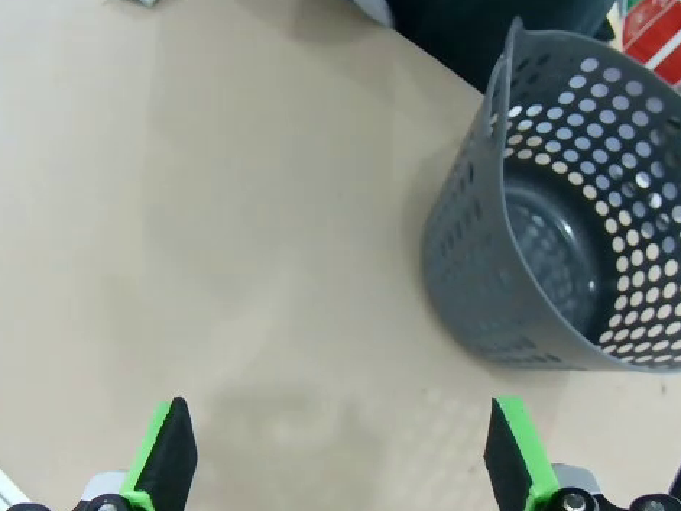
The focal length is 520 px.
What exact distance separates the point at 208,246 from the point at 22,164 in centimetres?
21.0

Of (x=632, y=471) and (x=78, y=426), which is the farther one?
(x=632, y=471)

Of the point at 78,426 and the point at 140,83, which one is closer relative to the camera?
the point at 78,426

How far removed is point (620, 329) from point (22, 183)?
0.591 meters

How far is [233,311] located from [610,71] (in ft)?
1.206

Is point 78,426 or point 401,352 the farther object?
point 401,352

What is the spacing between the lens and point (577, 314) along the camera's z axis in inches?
19.38

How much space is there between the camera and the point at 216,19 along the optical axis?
528 millimetres

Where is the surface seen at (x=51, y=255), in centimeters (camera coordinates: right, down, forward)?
(-25.9, -0.1, 42.2)

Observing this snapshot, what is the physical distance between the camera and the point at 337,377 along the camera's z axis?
441mm

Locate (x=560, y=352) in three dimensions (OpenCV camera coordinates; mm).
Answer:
(142, 62, 315)

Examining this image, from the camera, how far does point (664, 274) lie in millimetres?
423

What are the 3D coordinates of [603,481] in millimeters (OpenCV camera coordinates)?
(267, 229, 454)

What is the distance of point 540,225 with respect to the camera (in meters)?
0.512

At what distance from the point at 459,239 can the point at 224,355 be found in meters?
0.214

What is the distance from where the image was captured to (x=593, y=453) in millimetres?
460

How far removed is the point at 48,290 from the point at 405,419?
33.4 cm

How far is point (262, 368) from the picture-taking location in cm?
43.1

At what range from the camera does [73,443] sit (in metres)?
0.380

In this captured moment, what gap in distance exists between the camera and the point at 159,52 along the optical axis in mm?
503

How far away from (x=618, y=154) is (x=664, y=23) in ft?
5.250
